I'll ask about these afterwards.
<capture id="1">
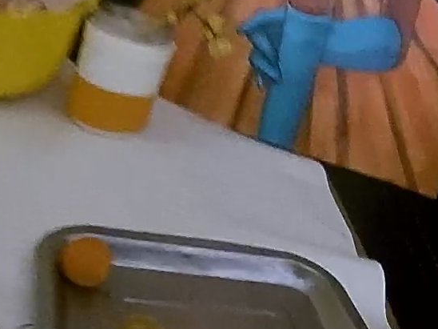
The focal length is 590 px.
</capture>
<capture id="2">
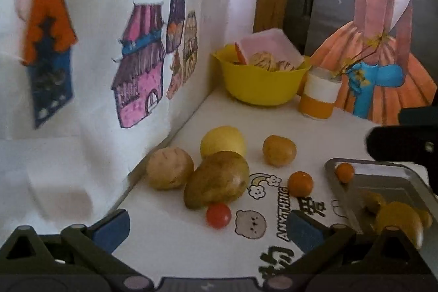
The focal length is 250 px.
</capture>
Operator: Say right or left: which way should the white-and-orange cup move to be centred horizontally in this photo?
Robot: left
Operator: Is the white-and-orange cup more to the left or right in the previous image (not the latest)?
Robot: left
